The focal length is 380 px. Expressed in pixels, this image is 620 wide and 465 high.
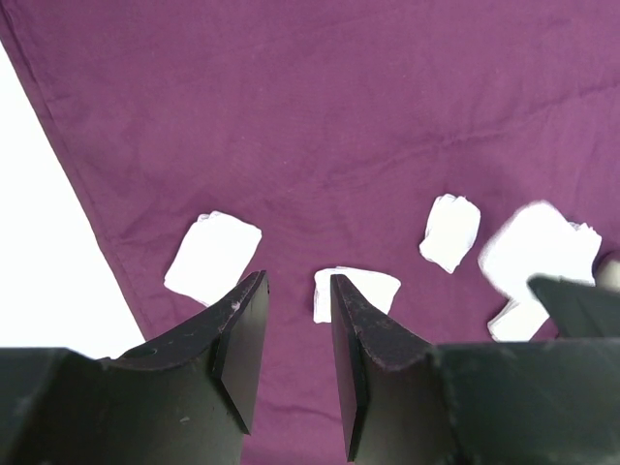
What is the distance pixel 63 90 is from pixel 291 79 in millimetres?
164

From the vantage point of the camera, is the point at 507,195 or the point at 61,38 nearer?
the point at 61,38

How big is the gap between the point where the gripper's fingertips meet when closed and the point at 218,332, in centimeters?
6.5

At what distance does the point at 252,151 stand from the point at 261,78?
0.186 feet

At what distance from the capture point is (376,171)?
34.2 centimetres

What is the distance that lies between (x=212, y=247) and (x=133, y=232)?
62 mm

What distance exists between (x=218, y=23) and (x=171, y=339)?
0.892 ft

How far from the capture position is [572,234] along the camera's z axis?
29.4cm

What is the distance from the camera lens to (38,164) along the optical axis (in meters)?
0.271

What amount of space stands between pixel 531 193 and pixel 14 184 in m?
0.463

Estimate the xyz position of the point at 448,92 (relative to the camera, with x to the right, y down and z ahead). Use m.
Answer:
(0.124, -0.133, 0.344)

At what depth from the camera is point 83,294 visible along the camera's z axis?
0.298 m

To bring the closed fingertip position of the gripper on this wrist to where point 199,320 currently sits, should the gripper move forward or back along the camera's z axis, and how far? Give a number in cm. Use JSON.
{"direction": "back", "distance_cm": 5.4}

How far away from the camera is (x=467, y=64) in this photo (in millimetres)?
344

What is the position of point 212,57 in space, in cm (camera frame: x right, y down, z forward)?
(-7.6, -13.6, 28.5)

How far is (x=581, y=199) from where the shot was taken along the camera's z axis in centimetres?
41.7

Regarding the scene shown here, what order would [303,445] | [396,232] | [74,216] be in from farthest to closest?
1. [303,445]
2. [396,232]
3. [74,216]

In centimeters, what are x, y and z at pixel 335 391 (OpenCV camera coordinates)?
(2.3, 15.6, 38.4)

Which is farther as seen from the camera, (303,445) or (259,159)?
(303,445)

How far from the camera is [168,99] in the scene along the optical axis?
0.282m

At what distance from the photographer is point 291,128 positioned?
31.3cm

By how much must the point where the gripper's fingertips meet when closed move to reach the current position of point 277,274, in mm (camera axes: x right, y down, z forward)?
(-25, 16, 189)

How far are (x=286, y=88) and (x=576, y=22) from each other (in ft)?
0.980

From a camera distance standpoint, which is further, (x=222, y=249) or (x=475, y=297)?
(x=475, y=297)

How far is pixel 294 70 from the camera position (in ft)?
0.996

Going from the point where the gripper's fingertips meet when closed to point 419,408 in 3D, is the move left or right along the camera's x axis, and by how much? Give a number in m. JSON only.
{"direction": "right", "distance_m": 0.016}

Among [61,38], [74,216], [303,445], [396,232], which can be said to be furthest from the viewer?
[303,445]
